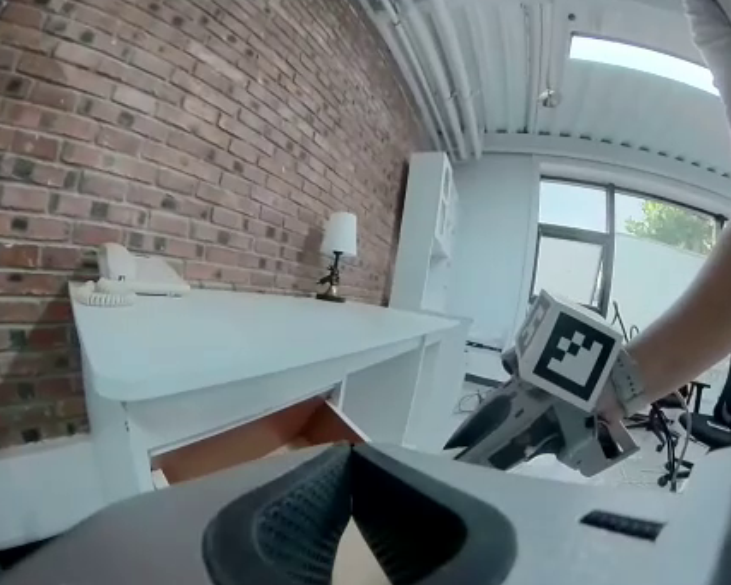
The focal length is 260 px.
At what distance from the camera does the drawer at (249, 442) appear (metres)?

0.284 metres

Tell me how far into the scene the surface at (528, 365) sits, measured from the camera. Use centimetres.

17.3 centimetres

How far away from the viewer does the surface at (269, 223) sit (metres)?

0.899 metres

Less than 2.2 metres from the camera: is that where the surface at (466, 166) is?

no

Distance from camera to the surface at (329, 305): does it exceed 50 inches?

no

